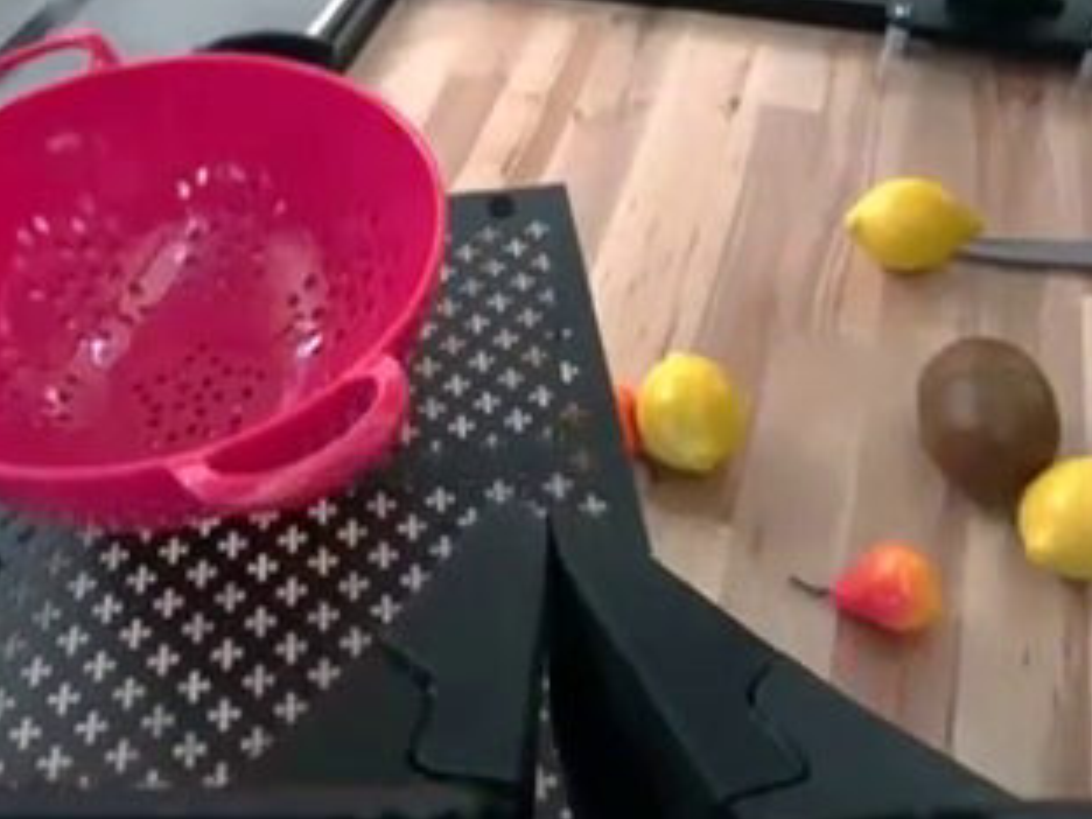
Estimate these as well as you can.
Question: Taking x as the pixel column, increasing rightward, which object would argmin over x return: the red colander or the yellow fruit at (1086, 505)?
Answer: The red colander.

Question: Gust hitting the red colander on its centre-facing side: would it move right or left in the photo?
Answer: Left.

